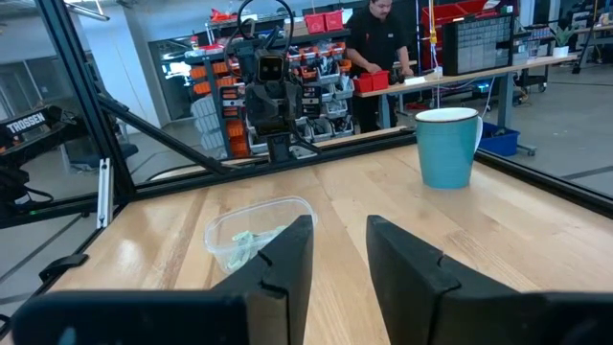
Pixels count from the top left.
Measure longest side of the cup.
1) 299 mm
2) 129 mm
3) 85 mm
4) 196 mm
2)
